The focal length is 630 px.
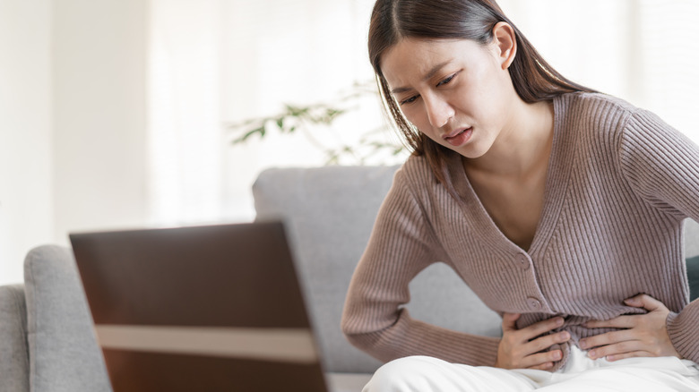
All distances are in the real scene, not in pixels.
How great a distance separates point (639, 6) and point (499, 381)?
1.66m

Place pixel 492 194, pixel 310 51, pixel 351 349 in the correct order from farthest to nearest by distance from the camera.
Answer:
1. pixel 310 51
2. pixel 351 349
3. pixel 492 194

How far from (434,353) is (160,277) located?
0.75 m

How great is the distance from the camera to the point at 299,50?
2.73 metres

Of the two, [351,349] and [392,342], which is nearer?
[392,342]

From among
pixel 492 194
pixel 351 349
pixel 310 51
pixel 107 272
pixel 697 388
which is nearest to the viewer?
pixel 107 272

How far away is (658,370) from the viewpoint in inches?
38.4

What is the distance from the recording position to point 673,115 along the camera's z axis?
6.84 ft

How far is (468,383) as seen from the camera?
88 cm

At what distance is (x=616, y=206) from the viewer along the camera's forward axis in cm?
102

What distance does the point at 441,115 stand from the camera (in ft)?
3.27

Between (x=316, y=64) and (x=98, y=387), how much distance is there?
5.69 ft

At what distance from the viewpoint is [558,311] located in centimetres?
108

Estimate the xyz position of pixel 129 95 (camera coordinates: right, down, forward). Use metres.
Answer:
(-1.06, -0.49, 3.04)

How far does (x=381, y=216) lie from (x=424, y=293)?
377mm

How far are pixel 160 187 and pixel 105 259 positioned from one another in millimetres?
2291

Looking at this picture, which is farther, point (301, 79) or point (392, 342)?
point (301, 79)

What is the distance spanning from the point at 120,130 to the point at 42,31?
2.08 ft

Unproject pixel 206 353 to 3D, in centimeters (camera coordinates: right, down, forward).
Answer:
(-14, 16, 63)

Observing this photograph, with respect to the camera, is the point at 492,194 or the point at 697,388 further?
the point at 492,194

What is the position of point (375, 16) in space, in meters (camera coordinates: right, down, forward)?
(0.04, -0.30, 1.06)

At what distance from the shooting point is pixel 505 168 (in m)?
1.13

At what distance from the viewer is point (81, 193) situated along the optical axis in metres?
3.14
